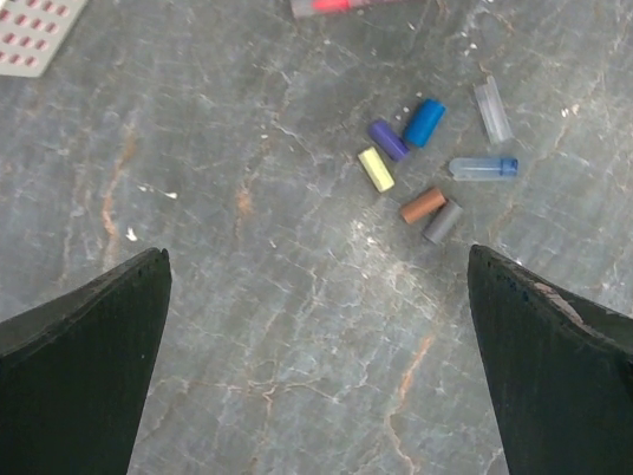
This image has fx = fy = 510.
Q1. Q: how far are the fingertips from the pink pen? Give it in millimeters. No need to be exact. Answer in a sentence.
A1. Distance is 242 millimetres.

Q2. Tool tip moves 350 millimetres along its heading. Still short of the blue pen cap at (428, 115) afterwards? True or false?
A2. false

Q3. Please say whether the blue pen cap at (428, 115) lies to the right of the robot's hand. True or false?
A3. true

